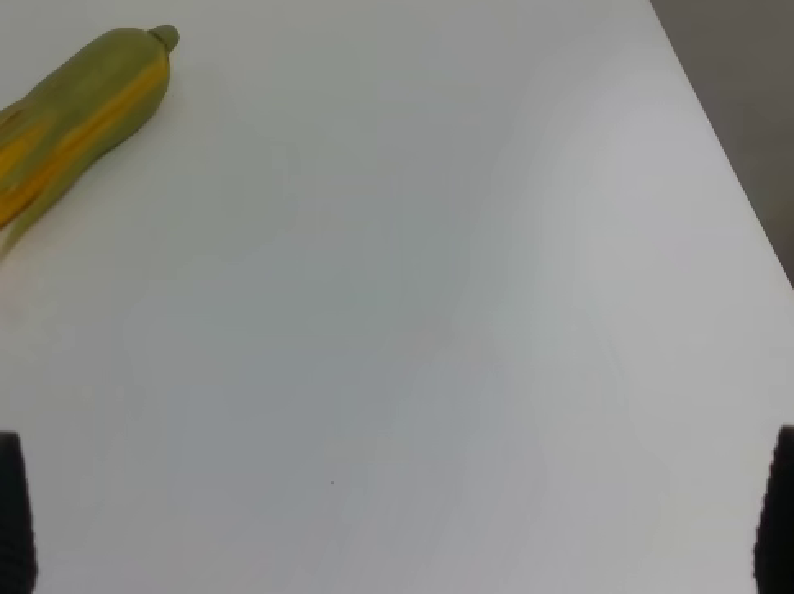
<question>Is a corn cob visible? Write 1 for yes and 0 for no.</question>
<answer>1</answer>
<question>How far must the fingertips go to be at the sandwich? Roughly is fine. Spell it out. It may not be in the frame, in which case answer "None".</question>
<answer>None</answer>
